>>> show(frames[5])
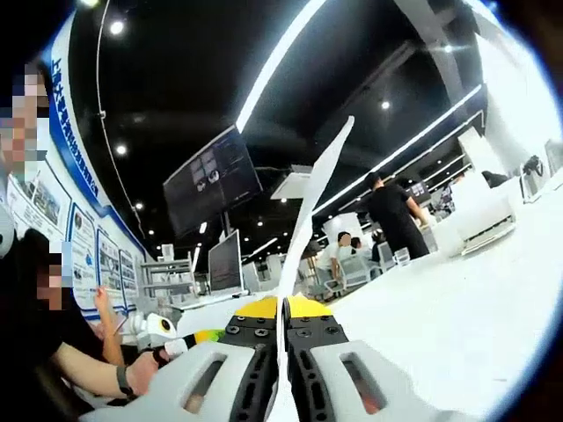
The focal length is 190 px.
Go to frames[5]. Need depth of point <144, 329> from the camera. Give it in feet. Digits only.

0.6

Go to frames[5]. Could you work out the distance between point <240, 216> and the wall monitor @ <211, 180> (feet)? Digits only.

12.9

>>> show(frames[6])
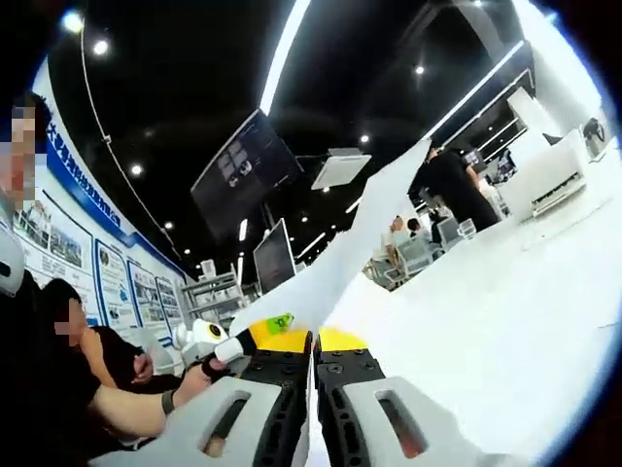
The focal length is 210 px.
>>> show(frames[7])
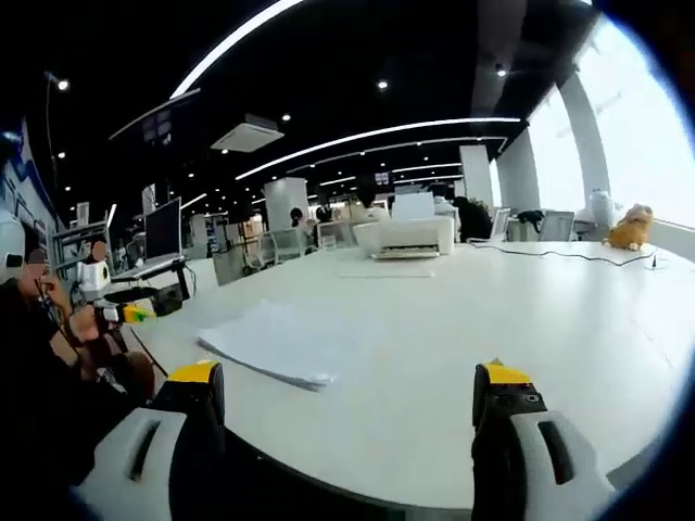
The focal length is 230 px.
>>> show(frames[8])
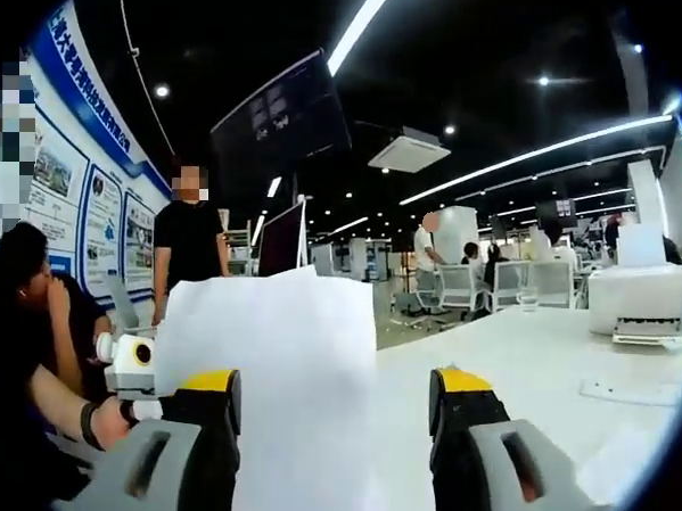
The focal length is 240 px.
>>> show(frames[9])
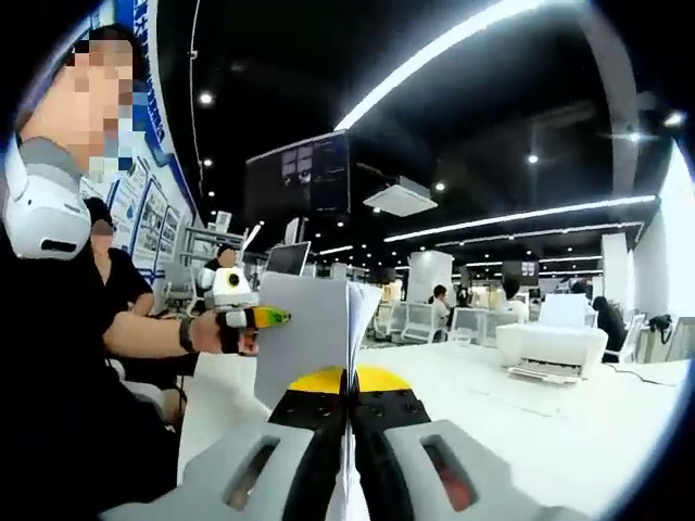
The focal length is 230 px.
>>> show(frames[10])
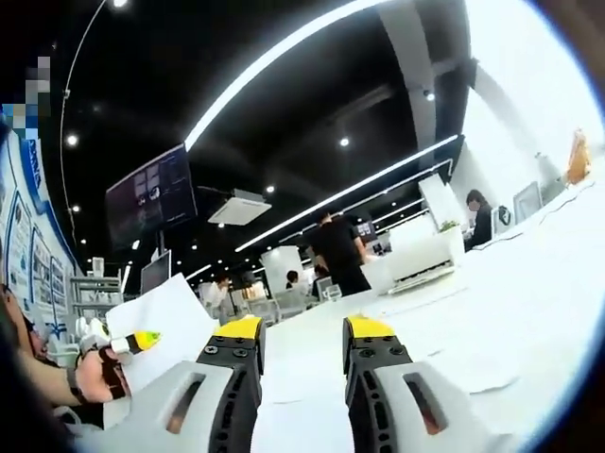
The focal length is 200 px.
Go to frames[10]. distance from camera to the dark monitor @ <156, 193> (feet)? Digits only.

2.3

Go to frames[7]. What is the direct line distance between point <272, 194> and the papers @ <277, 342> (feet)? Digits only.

19.0

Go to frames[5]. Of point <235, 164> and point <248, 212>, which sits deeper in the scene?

point <248, 212>

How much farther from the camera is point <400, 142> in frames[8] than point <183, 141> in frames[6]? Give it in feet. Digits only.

2.5

